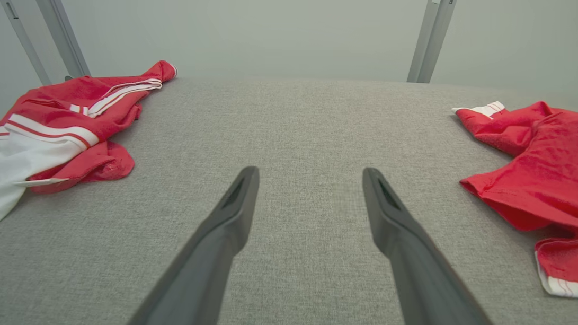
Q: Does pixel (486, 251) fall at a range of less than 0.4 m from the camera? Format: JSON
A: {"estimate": true}
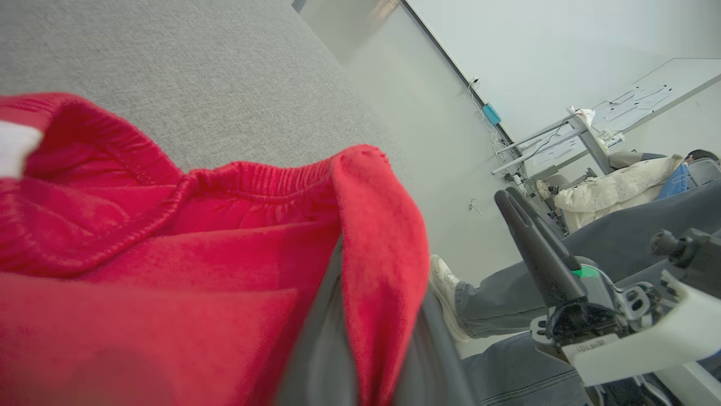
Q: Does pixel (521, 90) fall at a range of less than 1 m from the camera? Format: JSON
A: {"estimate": false}
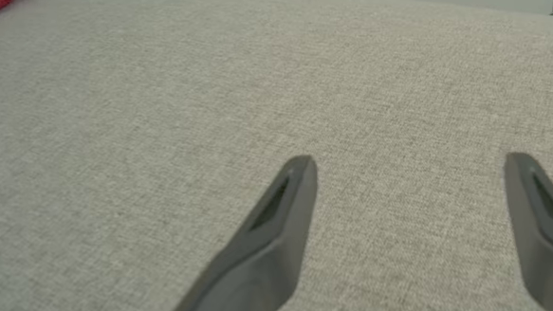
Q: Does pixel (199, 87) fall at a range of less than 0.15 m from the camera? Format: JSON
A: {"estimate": false}
